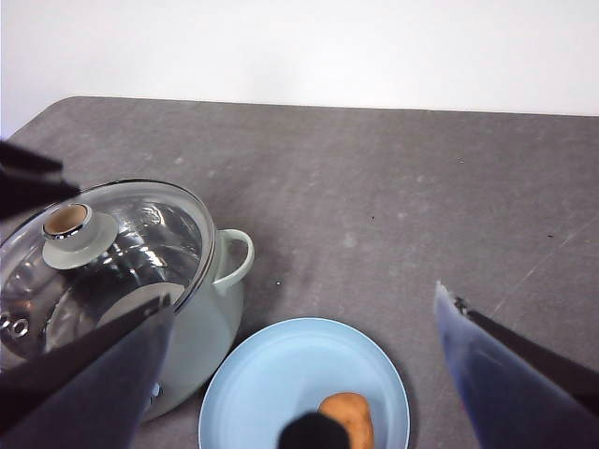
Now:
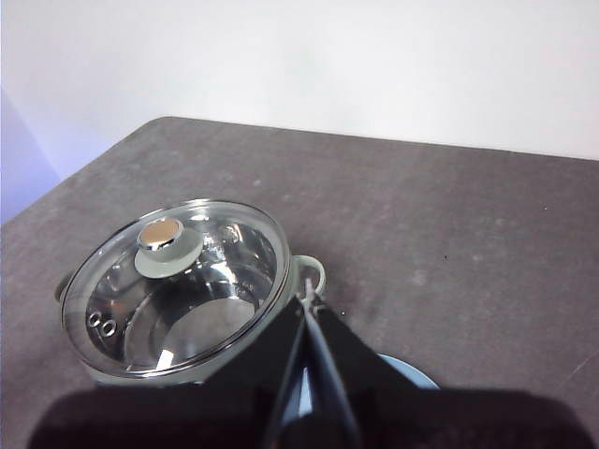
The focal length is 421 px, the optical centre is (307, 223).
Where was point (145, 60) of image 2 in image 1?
[40, 36]
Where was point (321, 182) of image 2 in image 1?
[247, 155]
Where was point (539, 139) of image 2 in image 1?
[452, 96]
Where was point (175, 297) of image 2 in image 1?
[98, 289]
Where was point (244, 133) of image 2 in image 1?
[161, 109]
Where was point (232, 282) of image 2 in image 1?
[159, 266]
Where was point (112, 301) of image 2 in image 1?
[28, 302]
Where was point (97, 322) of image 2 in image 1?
[7, 323]
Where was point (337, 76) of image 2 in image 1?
[252, 42]
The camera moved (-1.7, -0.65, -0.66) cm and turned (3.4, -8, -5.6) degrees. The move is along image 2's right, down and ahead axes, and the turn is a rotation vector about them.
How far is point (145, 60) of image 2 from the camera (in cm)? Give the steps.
Same point in image 1: (40, 36)
Lens distortion: small
Without the rotation = (40, 36) rotated by (-3.4, 8, 5.6) degrees = (137, 57)
Parallax in x = 137 - 145 = -8 px, too small to triangulate
Estimated depth ~ 100.2 cm
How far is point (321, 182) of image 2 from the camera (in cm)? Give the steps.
Same point in image 1: (247, 155)
Lens distortion: small
Without the rotation = (247, 155) rotated by (-3.4, 8, 5.6) degrees = (312, 178)
Parallax in x = 312 - 321 = -9 px, too small to triangulate
Estimated depth ~ 76.2 cm
